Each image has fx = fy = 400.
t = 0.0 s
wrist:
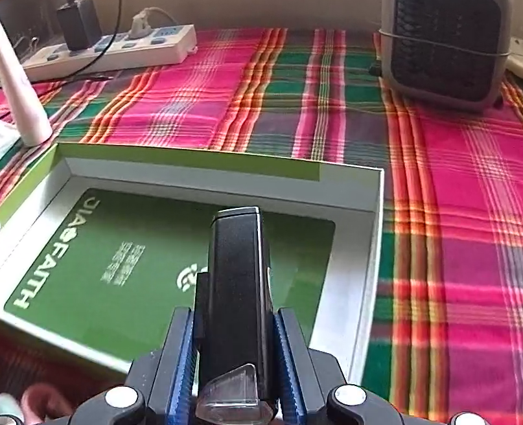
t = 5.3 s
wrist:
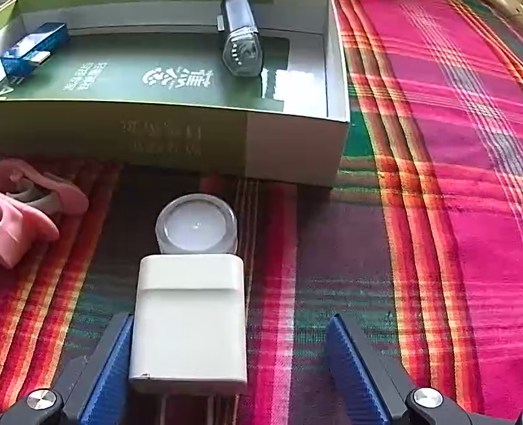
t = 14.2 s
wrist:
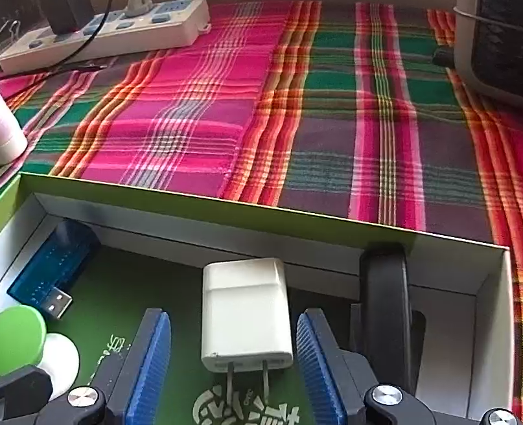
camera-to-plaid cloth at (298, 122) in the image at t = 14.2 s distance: 9.8 inches
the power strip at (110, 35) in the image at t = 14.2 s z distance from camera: 13.7 inches
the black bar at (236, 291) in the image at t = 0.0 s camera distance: 4.4 inches
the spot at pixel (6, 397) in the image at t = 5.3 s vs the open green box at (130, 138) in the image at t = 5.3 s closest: The spot at pixel (6, 397) in the image at t = 5.3 s
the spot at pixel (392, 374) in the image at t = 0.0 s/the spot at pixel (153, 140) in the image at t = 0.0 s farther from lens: The spot at pixel (153, 140) in the image at t = 0.0 s
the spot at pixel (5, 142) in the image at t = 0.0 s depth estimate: 13.9 inches
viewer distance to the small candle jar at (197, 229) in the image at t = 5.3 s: 5.2 inches
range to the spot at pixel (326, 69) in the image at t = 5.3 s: 8.8 inches
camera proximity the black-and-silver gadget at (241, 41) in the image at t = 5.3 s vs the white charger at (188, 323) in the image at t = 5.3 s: The white charger
